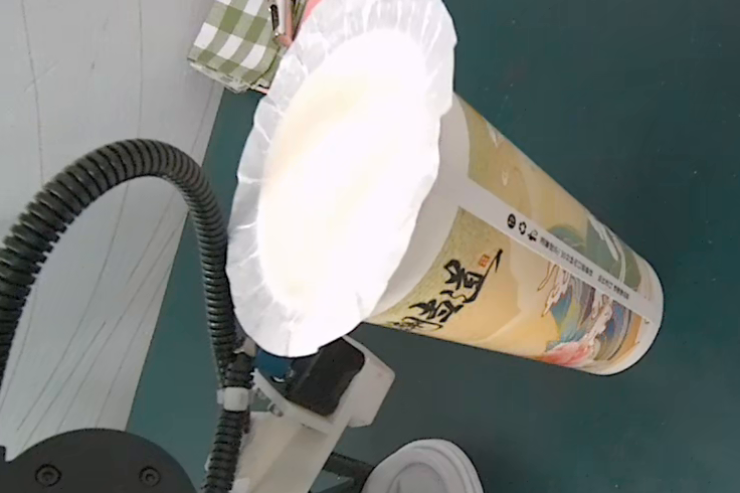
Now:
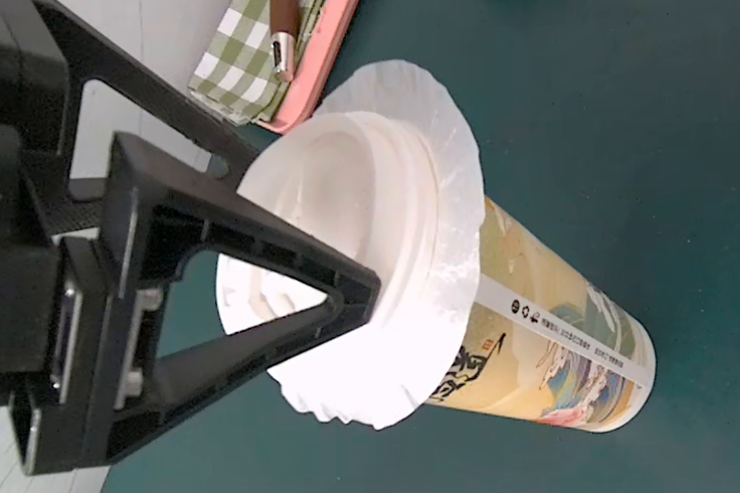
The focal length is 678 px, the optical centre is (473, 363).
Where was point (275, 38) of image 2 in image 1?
[273, 2]
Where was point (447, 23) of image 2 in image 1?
out of view
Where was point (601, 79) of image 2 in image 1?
[603, 16]
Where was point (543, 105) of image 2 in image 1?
[544, 47]
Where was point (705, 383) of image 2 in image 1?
[714, 316]
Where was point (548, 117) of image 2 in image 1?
[549, 59]
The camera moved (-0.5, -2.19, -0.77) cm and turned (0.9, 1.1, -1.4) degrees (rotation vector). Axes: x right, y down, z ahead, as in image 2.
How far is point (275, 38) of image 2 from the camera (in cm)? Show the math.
In image 1: (273, 2)
Lens distortion: small, but non-square pixels can throw off triangulation
Depth by eye ≈ 60.5 cm
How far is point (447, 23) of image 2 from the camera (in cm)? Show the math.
In image 1: out of view, so can't triangulate
Depth by eye ≈ 50.7 cm
